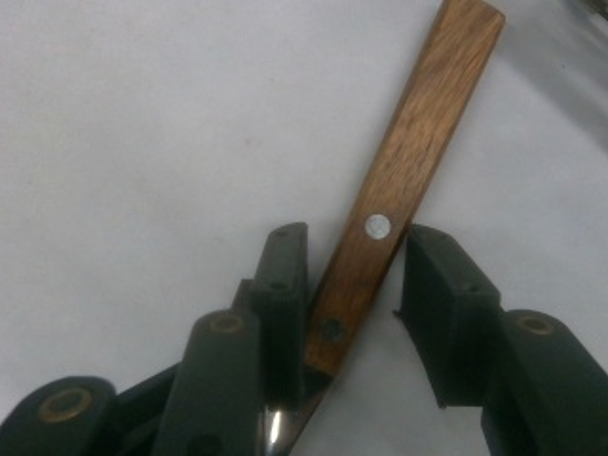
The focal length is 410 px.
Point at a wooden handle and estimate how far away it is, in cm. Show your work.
Location: (468, 23)
Endpoints: (370, 172), (422, 195)
Size in the image = √((422 − 370)² + (195 − 172)²) = 57 px
Actual size ≈ 1.2 cm
Distance = focal length × actual size / size in the image = 410 × 1.2 / 57 = 8.6 cm
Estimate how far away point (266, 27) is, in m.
0.111
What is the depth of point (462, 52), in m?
0.084
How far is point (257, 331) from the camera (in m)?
0.065
